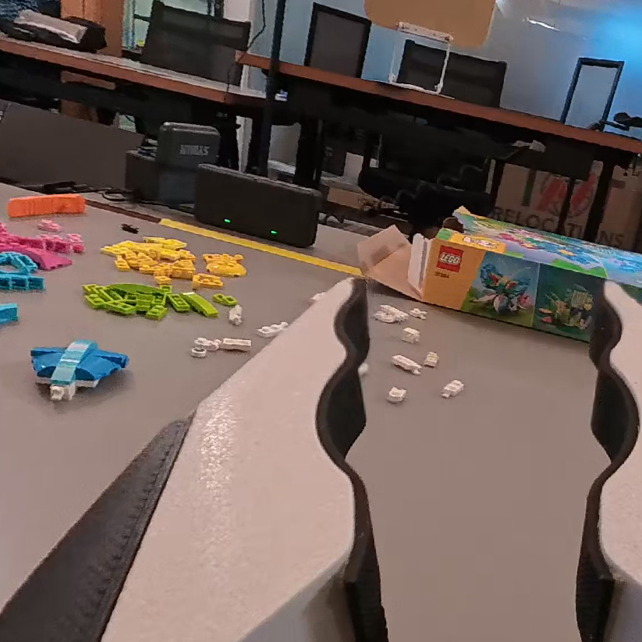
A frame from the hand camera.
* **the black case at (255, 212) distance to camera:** 27.1 in
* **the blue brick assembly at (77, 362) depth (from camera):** 13.5 in
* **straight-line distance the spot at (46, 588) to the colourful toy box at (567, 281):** 19.5 in
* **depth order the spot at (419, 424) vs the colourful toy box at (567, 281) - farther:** the colourful toy box at (567, 281)
